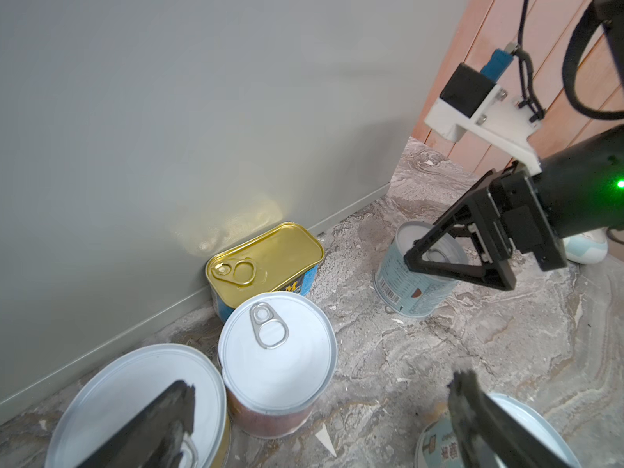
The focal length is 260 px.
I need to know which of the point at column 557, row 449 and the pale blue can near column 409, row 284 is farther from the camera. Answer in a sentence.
Between the point at column 557, row 449 and the pale blue can near column 409, row 284, the one lying at greater depth is the pale blue can near column 409, row 284.
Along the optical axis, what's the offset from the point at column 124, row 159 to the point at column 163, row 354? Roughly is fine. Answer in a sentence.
The distance from the camera to the point at column 163, row 354 minus the distance to the point at column 124, row 159 comes out to 20 mm.
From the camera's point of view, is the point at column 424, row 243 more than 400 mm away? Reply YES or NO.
NO
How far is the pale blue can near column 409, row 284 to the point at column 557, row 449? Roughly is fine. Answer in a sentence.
The vector from the pale blue can near column 409, row 284 to the point at column 557, row 449 has a length of 136 mm.
